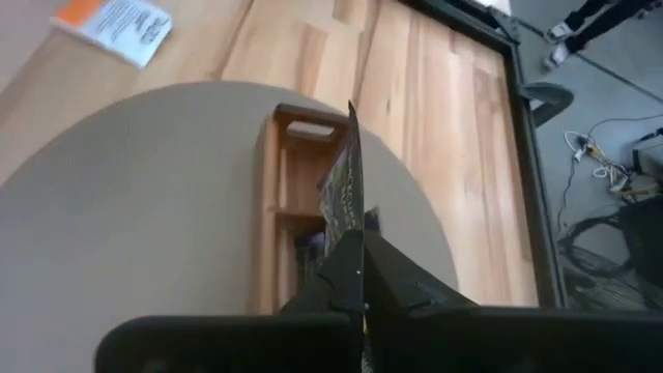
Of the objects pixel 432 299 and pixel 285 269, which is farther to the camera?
pixel 285 269

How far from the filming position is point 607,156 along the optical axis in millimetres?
2183

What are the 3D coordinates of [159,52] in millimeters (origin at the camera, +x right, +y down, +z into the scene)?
(-159, -126, 311)

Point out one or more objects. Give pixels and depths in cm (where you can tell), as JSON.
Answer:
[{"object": "tray", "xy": [280, 196]}, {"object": "packet", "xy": [343, 192], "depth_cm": 13.7}]

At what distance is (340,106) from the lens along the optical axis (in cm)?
37.0

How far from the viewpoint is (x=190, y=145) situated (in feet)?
0.936

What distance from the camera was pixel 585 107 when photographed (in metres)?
2.352

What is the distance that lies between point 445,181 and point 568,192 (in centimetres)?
191.1

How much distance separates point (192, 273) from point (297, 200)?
0.102 meters

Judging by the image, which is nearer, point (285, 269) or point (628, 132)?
point (285, 269)

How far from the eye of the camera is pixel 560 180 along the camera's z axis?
189.0cm

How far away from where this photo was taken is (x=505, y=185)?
0.421m

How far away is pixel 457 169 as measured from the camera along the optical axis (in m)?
0.400

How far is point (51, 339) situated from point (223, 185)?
14.7 centimetres

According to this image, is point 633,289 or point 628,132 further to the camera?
point 628,132

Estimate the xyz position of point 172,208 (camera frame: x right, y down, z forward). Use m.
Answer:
(-0.121, 0.016, 0.260)

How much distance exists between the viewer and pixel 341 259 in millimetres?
82

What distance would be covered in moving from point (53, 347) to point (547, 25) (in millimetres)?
3421
